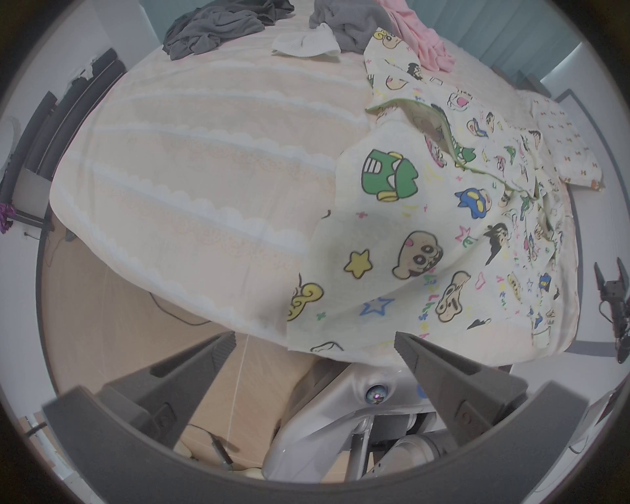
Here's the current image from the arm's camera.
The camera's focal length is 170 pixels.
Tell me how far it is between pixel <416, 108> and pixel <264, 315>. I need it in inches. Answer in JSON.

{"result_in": 10.8}

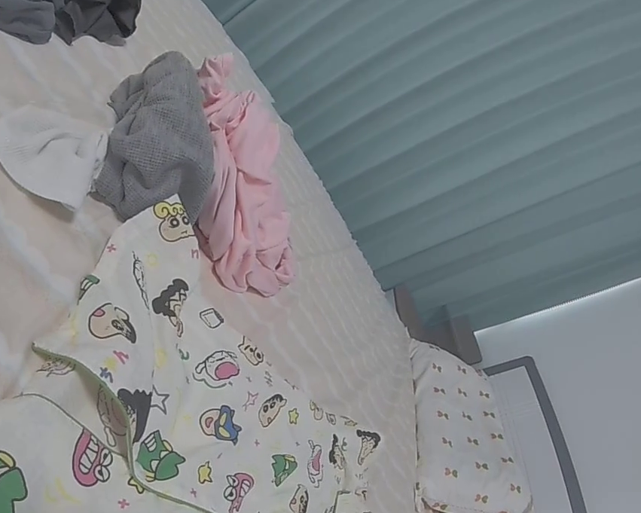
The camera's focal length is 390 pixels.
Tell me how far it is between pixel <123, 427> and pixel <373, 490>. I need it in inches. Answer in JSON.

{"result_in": 22.8}

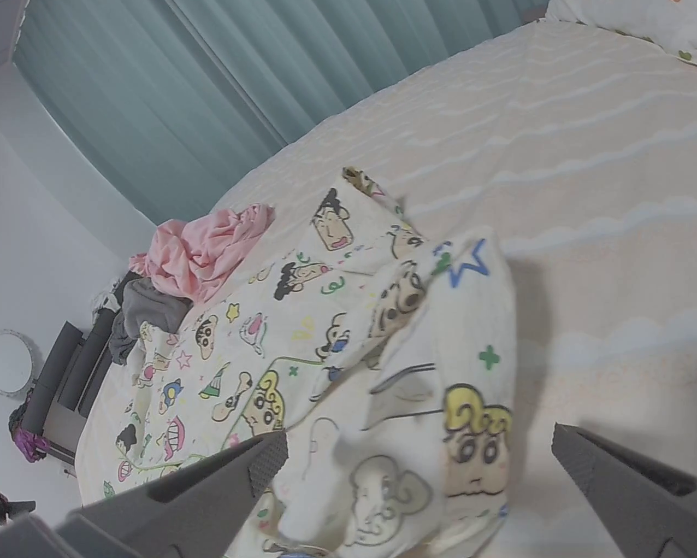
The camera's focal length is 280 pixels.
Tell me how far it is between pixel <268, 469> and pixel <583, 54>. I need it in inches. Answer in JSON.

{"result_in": 23.0}

